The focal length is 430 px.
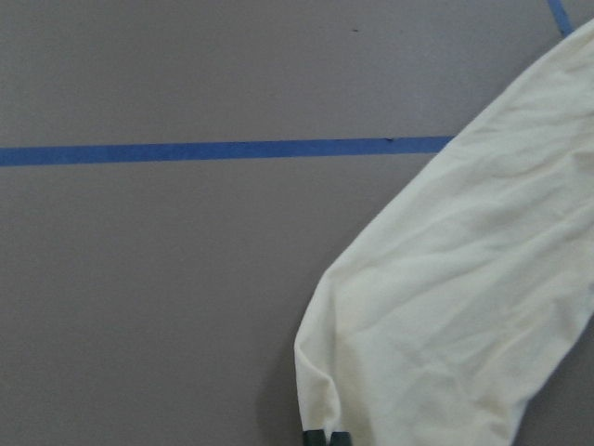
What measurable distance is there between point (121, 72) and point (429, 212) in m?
0.177

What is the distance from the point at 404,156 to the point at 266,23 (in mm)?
114

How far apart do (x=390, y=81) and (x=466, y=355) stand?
0.154 m

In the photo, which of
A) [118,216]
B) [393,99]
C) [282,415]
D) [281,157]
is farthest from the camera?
[393,99]

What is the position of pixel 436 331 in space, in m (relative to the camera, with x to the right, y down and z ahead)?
(0.062, 0.047, 0.193)

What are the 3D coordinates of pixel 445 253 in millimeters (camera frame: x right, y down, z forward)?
(71, 13, 209)

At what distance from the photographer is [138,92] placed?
8.92 inches

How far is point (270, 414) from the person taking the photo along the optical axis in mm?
178

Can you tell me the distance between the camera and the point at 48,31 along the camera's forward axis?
0.235 meters

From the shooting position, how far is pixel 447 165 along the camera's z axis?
0.227 metres

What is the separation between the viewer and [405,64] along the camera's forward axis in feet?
0.839

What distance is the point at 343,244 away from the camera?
0.209 metres

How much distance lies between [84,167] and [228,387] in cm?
12.4

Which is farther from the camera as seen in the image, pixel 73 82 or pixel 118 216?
pixel 73 82

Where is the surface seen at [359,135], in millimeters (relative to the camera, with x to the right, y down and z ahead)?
(34, -49, 233)

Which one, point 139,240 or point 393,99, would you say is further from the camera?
point 393,99

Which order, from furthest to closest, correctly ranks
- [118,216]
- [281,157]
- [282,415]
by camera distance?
[281,157] > [118,216] > [282,415]

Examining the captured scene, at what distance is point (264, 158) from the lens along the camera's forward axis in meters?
0.221

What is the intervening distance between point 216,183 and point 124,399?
0.338ft

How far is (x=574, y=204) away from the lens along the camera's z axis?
22.6cm

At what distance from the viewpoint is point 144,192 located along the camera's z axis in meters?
0.206

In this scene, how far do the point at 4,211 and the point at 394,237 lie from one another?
0.181 m

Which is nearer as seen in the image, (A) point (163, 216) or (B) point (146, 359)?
(B) point (146, 359)
